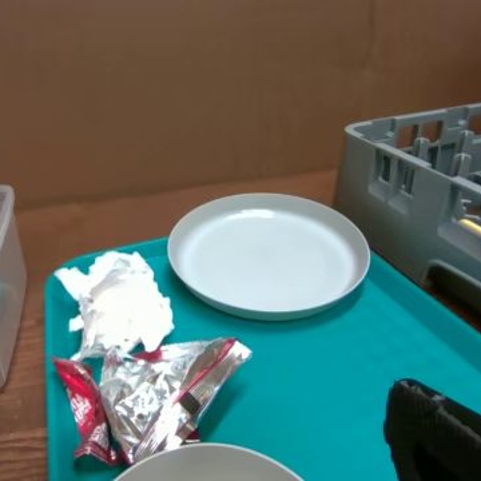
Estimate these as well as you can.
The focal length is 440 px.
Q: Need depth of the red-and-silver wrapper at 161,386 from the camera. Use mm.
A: about 274 millimetres
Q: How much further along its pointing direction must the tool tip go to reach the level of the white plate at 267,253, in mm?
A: about 327 millimetres
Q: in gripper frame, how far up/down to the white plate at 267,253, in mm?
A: down 135 millimetres
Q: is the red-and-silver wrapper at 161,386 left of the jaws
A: yes
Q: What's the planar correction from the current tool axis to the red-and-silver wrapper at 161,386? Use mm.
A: left 13 millimetres, down 130 millimetres
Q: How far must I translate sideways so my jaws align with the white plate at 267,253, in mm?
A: right 87 millimetres
